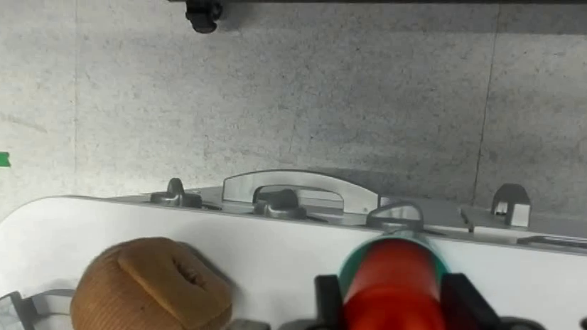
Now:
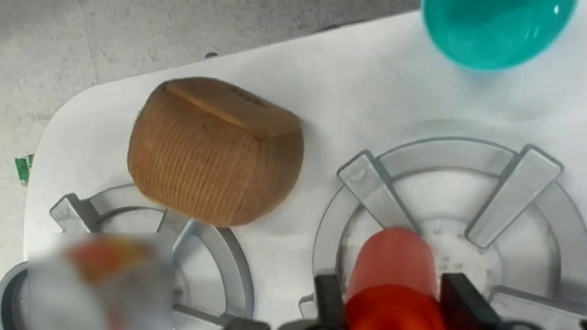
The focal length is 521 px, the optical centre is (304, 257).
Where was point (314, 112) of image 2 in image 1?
[248, 281]
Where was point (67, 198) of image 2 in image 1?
[10, 296]
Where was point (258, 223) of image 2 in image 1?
out of view
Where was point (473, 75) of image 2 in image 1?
hidden
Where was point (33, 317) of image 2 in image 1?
out of view
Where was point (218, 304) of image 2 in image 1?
out of view
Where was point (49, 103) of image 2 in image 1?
[22, 108]
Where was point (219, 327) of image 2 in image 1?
out of view
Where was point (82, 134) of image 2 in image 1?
[38, 234]
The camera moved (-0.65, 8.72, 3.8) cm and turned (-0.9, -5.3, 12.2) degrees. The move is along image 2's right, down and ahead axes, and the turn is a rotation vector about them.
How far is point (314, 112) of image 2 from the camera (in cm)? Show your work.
Same point in image 1: (248, 281)
Lens distortion: small
With the camera's turn undone = (248, 281) rotated by (0.9, 5.3, -12.2) degrees = (301, 279)
Shift in y = 279 - 112 = 167 px
Pixels from centre = 279 - 257 = 22 px
Depth = (focal length * move down - pixels from centre * move ahead) / shift = (521 * 8.72 - 22 * 3.8) / 167 = (4543.12 - 83.6) / 167 = 4459.52 / 167 = 26.7 cm
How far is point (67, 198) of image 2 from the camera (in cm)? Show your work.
Same point in image 1: (10, 296)
Lens distortion: small
With the camera's turn undone = (10, 296) rotated by (0.9, 5.3, -12.2) degrees = (84, 340)
Shift in y = 340 - 198 = 142 px
Pixels from centre = 340 - 257 = 83 px
Depth = (focal length * move down - pixels from centre * move ahead) / shift = (521 * 8.72 - 83 * 3.8) / 142 = (4543.12 - 315.4) / 142 = 4227.72 / 142 = 29.8 cm
